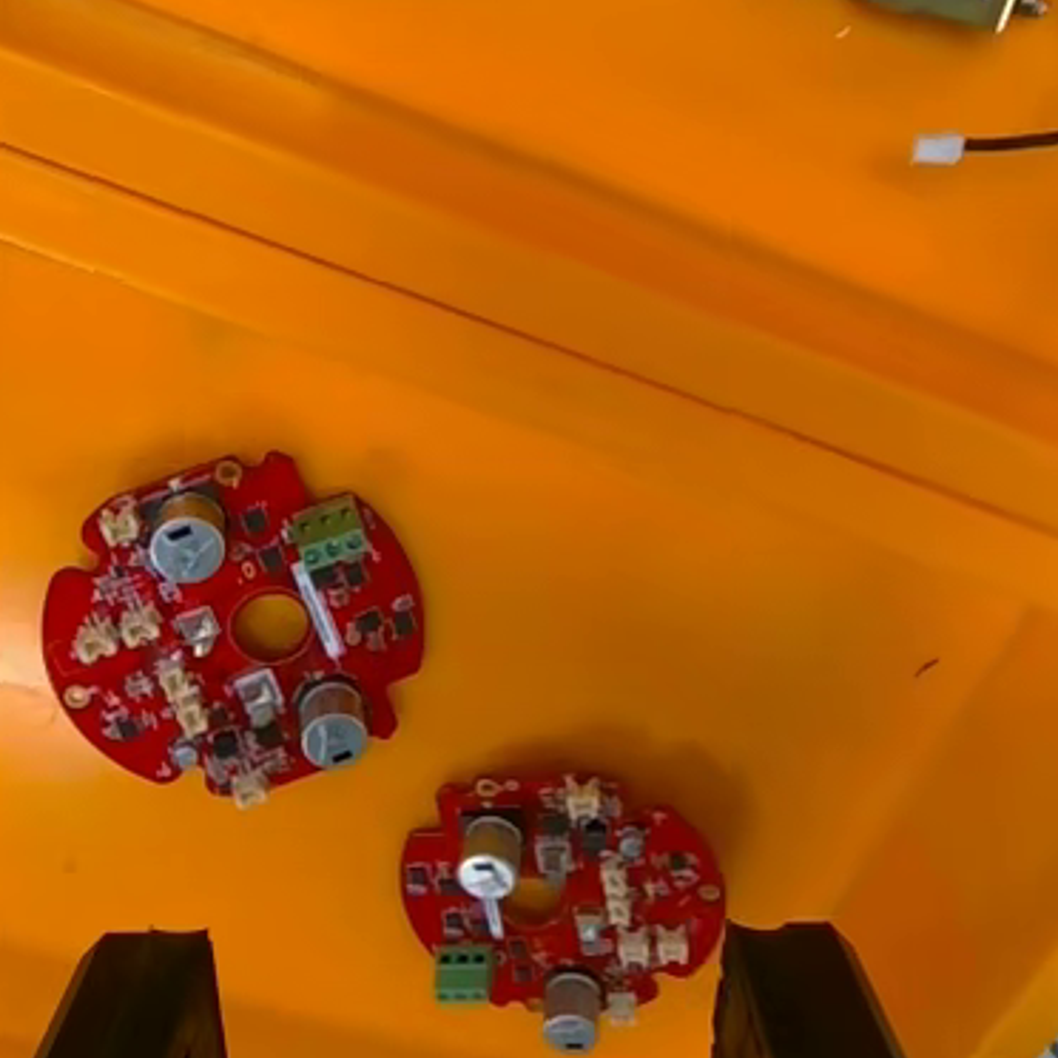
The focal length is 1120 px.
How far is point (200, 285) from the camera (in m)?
0.18
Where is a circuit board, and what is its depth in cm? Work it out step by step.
Pixel: (160, 649)
Edges: (62, 701), (405, 556)
Size in the image = √((405 − 62)² + (701 − 556)²) = 372 px
True size ≈ 9.1 cm
Depth = focal length × true size ÷ size in the image = 1120 × 9.1 ÷ 372 = 27.4 cm
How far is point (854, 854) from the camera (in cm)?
32.4
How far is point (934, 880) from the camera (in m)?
0.30
